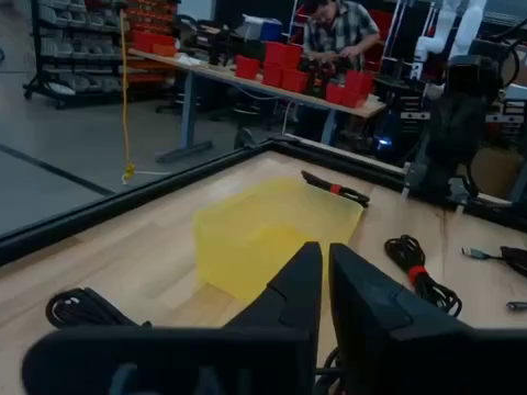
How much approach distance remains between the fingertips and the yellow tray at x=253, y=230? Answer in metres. roughly 0.318 metres
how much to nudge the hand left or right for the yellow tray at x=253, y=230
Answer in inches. 2.7 inches to the left
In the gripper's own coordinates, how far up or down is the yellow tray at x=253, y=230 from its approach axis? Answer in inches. 5.3 inches down
